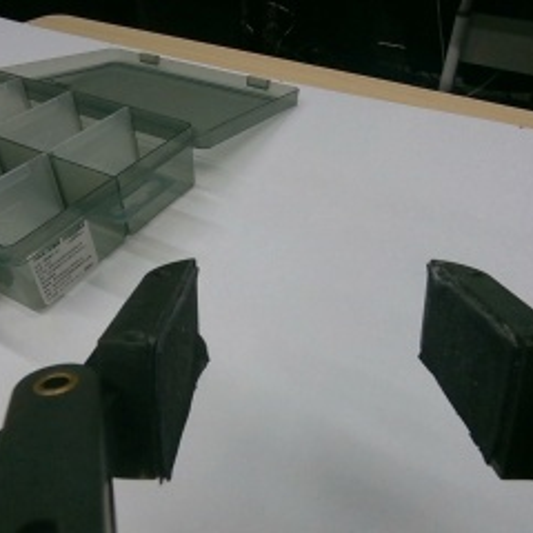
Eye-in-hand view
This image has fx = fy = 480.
The lid seen at x=223, y=101 or the white label seen at x=63, y=263, which one's closer? Tell me briefly. Answer: The white label sits closer.
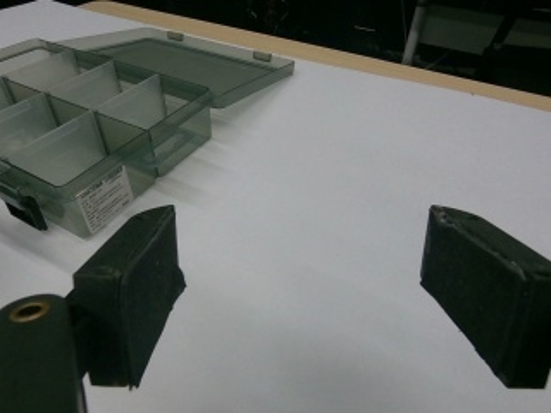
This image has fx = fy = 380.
The lid seen at x=235, y=71 or the box seen at x=117, y=128, which one's closer? Tell me briefly. Answer: The box sits closer.
